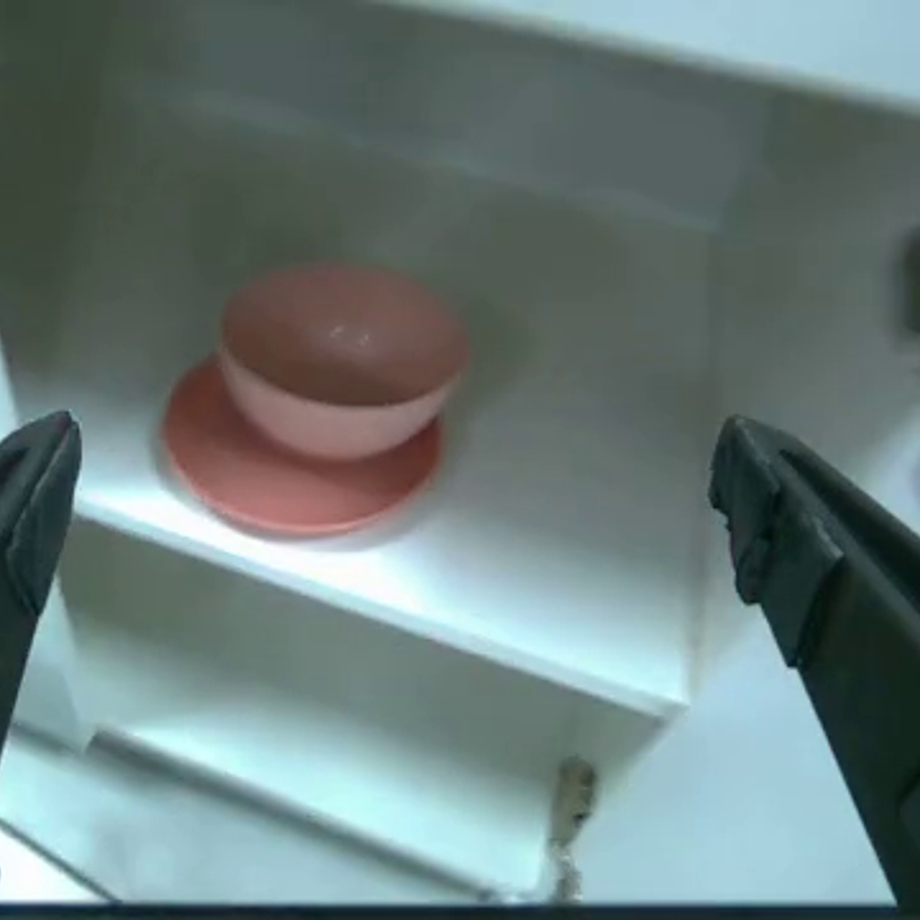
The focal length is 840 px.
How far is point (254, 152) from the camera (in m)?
0.70
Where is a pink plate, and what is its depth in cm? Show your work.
Pixel: (287, 494)
Edge pixels: (165, 426), (412, 493)
Size in the image = √((412 − 165)² + (493 − 426)²) = 256 px
True size ≈ 14.6 cm
Depth = focal length × true size ÷ size in the image = 840 × 14.6 ÷ 256 = 47.9 cm
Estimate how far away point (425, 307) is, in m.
0.48
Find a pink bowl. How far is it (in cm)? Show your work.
Pixel: (343, 341)
Edge pixels: (219, 346), (457, 377)
Size in the image = √((457 − 219)² + (377 − 346)²) = 240 px
True size ≈ 13.3 cm
Depth = focal length × true size ÷ size in the image = 840 × 13.3 ÷ 240 = 46.5 cm
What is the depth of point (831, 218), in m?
0.41
